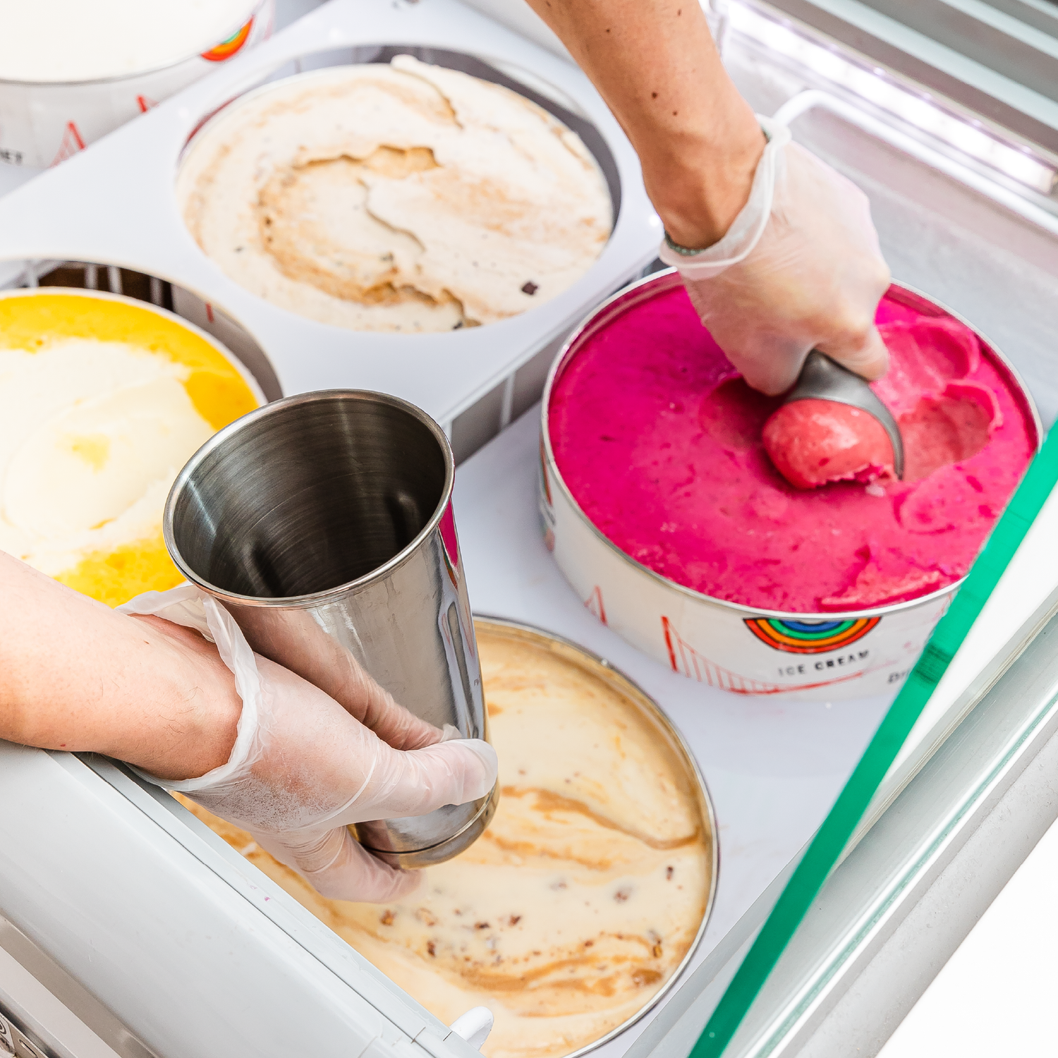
What's the depth to the pink ice cream seen at (x=736, y=501), in inches? Leave out the unit.
29.3
Width of the round metal ice cream tub seen at (x=730, y=624) greater than 10 inches?
nope
Could you tell me the width of the ice cream scoop seen at (x=831, y=429), in inches? Leave out the unit.
2.3
